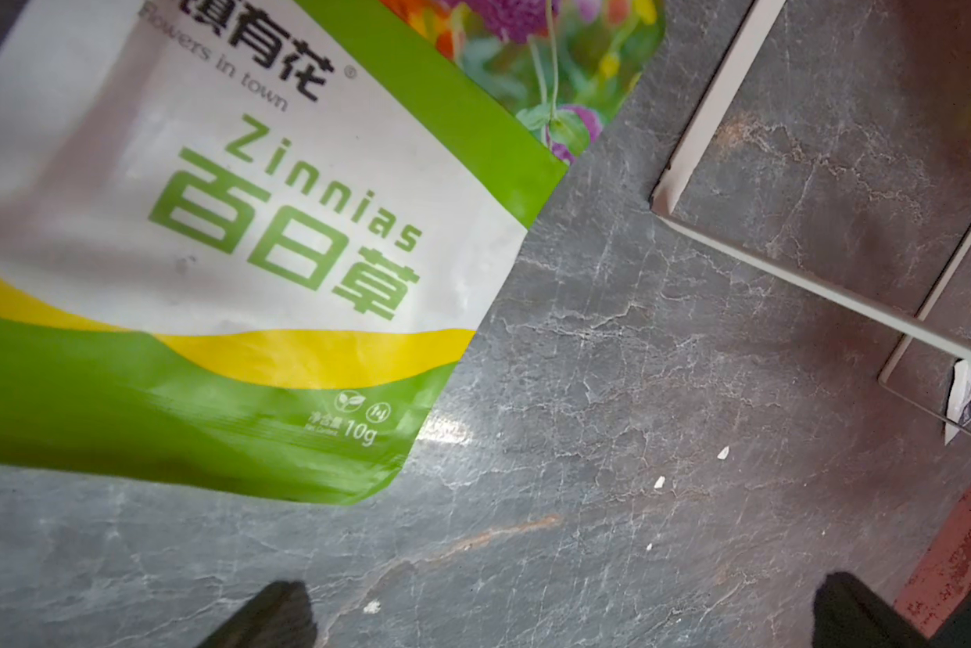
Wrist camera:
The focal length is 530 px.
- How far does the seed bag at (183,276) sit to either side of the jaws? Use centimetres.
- 8.3 centimetres left
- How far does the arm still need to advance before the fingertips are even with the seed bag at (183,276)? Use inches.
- 1.7 inches
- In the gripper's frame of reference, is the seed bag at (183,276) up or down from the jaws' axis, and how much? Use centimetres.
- 4.1 centimetres up
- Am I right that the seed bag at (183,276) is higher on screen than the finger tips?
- yes
